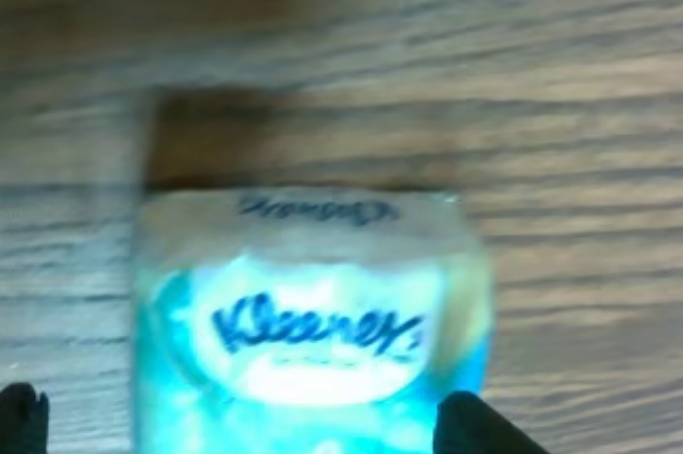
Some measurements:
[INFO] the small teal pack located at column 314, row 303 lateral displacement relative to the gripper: Right 8 mm.
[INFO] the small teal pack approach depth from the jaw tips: 6 mm.
